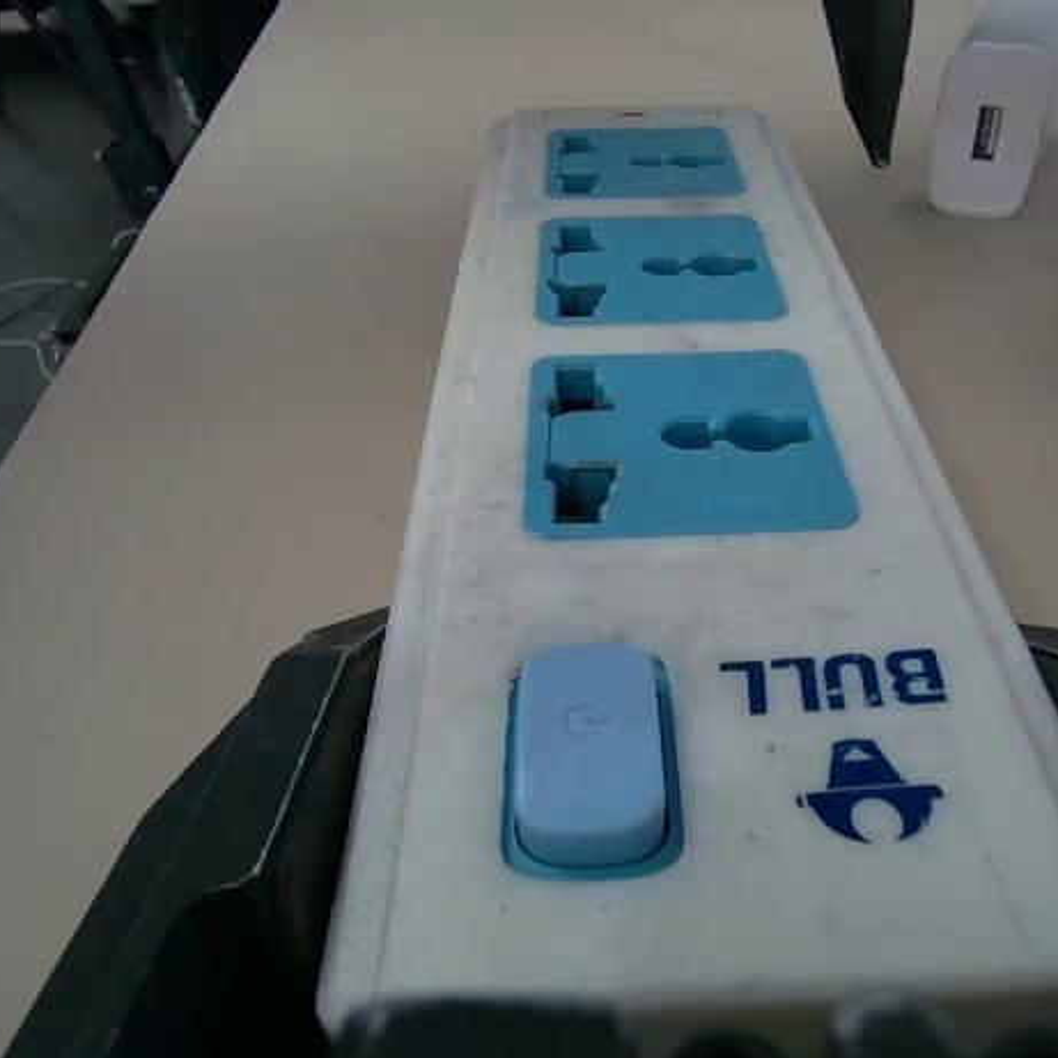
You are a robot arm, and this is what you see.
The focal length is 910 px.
Q1. In a y-up frame laid over the photo, is the y component of the offset vector from the blue switch toward the white charger positive or negative?
A1. Positive.

Q2. In which direction, leftward or rightward from the camera, would a sideways sweep of the white charger bring it into contact with the blue switch?
A2. Leftward.

Q3. If the white charger and the blue switch swapped places, would the white charger end up farther from the camera than it is now?
A3. No.

Q4. Numbering the items starting from the image's right edge, which gets number 1, the white charger or the blue switch?
A4. The white charger.

Q5. If the screen darkens row by row starting at the bottom, which of the blue switch or the white charger goes dark first?
A5. The blue switch.

